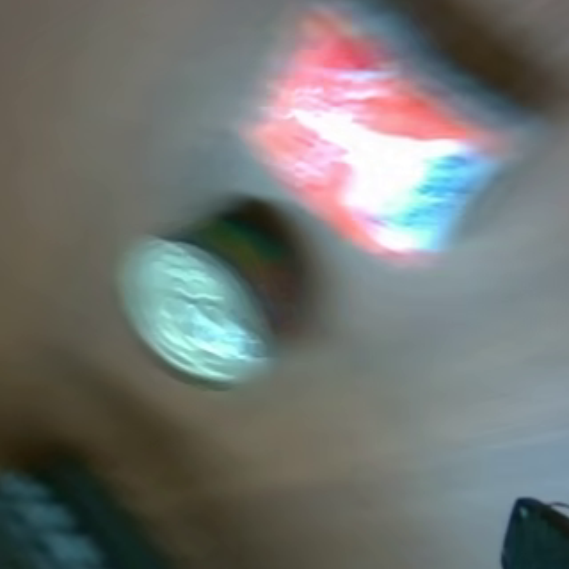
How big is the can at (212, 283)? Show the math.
True size ~ 7.0 cm
Opposite edges: (190, 226), (250, 378)
Apparent size = sqrt((250 - 190)**2 + (378 - 226)**2) = 163 px
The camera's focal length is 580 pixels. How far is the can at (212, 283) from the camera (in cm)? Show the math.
Depth = focal length * true size / apparent size = 580 * 7.0 / 163 = 24.9 cm
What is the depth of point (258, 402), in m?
0.308
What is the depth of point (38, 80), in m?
0.306
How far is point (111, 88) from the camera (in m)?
0.273
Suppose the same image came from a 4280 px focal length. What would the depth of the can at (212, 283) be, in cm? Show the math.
Depth = focal length * true size / apparent size = 4280 * 7.0 / 163 = 183.8 cm
